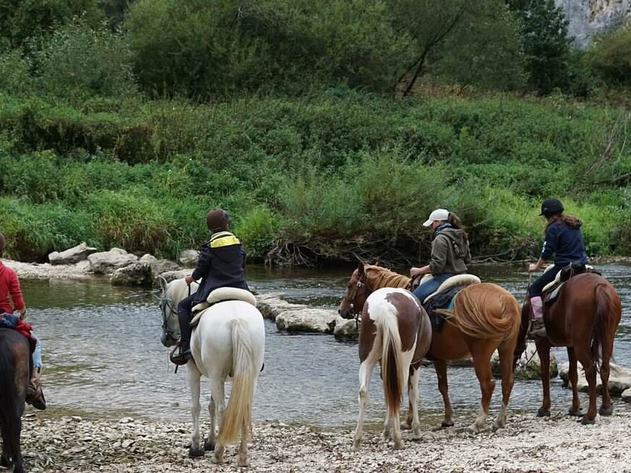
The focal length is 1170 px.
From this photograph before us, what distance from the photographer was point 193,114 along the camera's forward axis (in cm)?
4223

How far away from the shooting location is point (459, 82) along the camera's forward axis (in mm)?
60458

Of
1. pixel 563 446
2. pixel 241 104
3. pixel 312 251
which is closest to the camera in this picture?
pixel 563 446

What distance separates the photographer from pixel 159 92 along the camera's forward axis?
1954 inches

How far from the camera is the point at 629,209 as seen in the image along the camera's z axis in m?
39.6

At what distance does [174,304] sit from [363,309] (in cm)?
219

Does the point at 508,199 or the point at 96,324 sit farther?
the point at 508,199

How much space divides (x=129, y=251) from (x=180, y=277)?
18265mm

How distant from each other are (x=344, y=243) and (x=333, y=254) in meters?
0.52

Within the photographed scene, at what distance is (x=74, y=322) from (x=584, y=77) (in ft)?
167

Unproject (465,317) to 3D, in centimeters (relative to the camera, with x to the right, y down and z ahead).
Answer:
(186, 100, 1444)

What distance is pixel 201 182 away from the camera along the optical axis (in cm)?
3792

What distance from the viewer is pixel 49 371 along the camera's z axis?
18.0 metres

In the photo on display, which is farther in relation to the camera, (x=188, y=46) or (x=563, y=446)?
(x=188, y=46)

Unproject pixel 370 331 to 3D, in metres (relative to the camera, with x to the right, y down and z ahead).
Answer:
(0.62, 1.08, 13.28)

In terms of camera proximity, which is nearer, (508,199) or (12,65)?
(508,199)

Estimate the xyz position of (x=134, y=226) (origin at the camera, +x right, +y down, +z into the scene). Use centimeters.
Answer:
(-509, -29, 3275)

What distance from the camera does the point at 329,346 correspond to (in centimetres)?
2095

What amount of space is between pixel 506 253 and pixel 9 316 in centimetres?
2463

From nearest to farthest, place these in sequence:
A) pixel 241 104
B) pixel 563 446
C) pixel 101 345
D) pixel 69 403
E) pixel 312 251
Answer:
pixel 563 446, pixel 69 403, pixel 101 345, pixel 312 251, pixel 241 104

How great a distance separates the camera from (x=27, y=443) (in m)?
13.4

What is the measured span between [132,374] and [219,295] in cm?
621

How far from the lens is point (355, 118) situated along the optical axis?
45.1 meters
